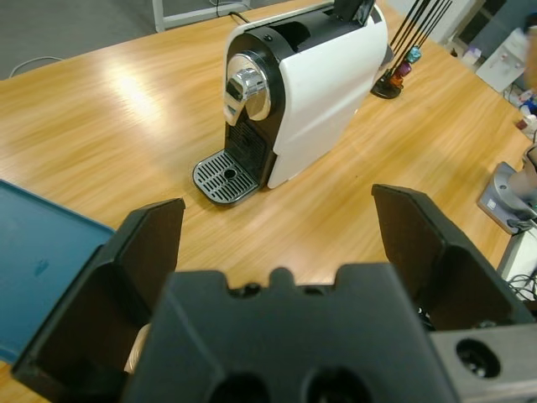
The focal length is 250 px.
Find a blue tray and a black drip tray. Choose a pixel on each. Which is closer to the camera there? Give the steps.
Blue tray: at (47, 241), depth ≈ 30.7 cm
Black drip tray: at (221, 178), depth ≈ 37.6 cm
Compare the depths: 30.7 < 37.6
Closer to the camera: blue tray
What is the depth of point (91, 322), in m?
0.068
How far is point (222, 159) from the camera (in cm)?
39.0
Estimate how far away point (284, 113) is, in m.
0.261
